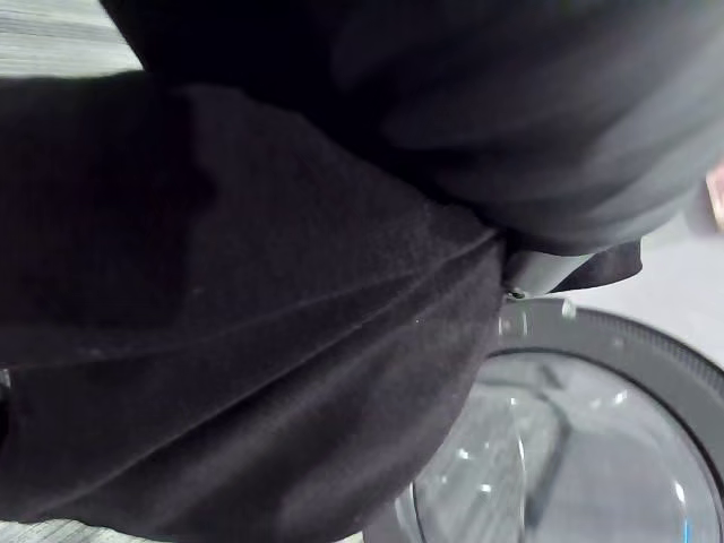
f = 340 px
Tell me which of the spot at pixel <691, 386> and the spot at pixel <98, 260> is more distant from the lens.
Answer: The spot at pixel <691, 386>, I'd say.
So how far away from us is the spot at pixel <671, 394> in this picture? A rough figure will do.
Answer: Looks like 12 in.
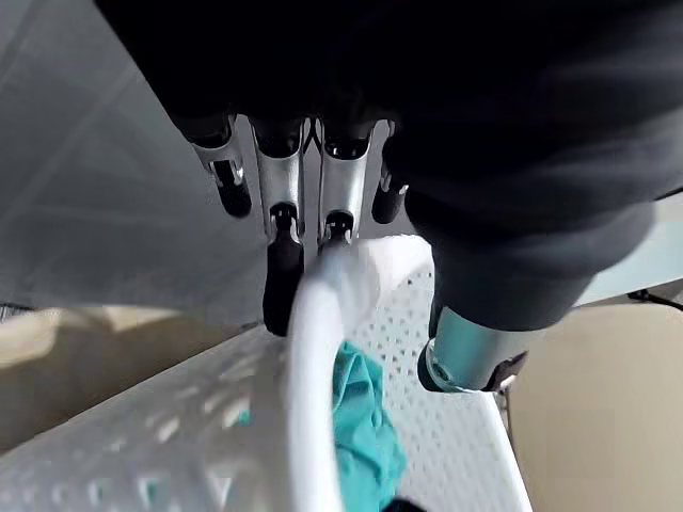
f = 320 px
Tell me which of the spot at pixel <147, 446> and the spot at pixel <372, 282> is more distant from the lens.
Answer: The spot at pixel <372, 282>, I'd say.
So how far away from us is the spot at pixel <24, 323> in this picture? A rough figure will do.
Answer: Looks like 5 in.
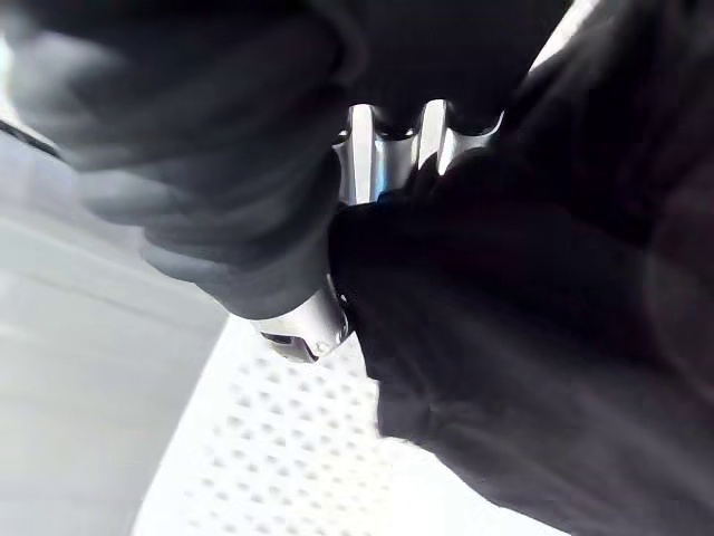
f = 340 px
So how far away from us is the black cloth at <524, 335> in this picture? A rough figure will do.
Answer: Looks like 3 in.
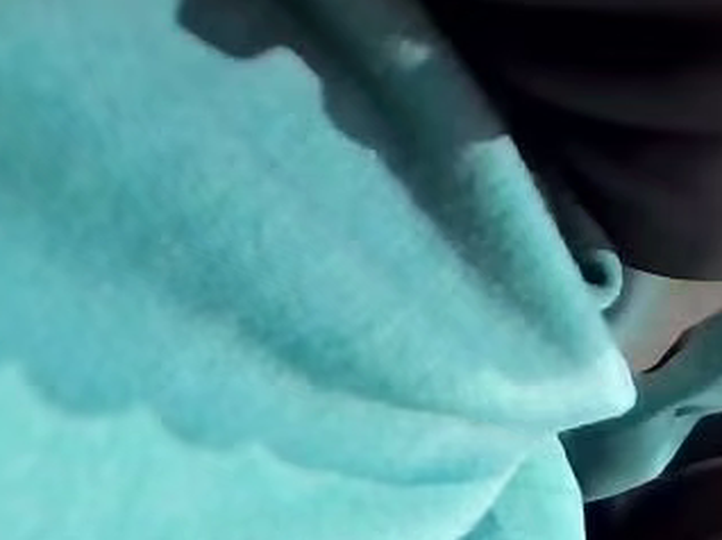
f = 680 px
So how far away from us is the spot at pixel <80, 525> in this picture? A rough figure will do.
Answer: Looks like 2 in.
